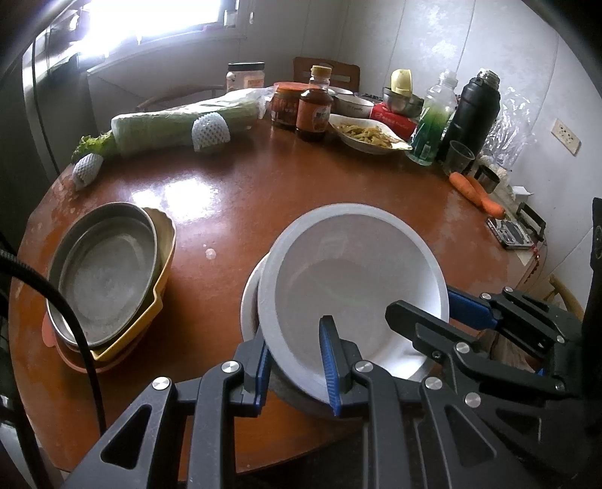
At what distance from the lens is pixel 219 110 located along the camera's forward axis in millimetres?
317

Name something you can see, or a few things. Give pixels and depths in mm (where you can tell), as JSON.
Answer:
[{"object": "small scale", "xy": [510, 233]}, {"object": "white bowl", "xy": [358, 278], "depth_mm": 158}, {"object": "black flask", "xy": [474, 113]}, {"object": "metal pan", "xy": [102, 271], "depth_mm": 158}, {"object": "wrapped cabbage", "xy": [169, 124], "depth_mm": 295}, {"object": "round brown table", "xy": [263, 188], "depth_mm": 294}]

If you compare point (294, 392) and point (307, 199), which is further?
point (307, 199)

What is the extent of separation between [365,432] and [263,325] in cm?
5.9

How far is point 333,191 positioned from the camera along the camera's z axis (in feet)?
1.015

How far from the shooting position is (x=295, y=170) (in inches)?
13.02

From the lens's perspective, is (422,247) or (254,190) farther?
(254,190)

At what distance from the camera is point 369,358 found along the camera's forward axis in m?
0.138

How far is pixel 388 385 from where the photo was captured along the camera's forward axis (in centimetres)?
6.6

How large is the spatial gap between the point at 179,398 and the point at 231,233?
0.197 meters

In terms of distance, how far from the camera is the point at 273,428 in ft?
0.450

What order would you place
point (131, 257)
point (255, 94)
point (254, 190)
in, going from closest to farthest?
point (131, 257), point (254, 190), point (255, 94)

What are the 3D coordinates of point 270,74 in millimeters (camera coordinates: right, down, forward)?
(-170, -1133, 1041)

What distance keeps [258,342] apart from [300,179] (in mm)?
270

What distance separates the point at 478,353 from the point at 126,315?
23.0 cm

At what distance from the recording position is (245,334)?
5.44 inches

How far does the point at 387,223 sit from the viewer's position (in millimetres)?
131

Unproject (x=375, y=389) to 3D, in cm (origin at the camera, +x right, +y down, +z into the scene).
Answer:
(2.6, 4.2, 6.6)
